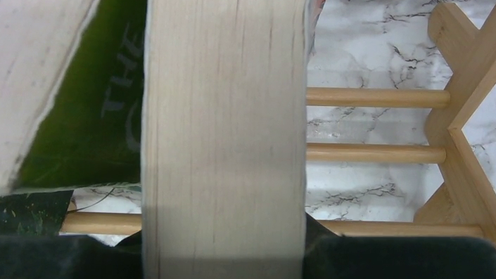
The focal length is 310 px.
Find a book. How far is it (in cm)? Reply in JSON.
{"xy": [226, 113], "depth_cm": 6.0}
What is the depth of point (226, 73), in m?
0.060
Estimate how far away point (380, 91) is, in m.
0.245
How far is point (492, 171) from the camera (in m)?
0.288
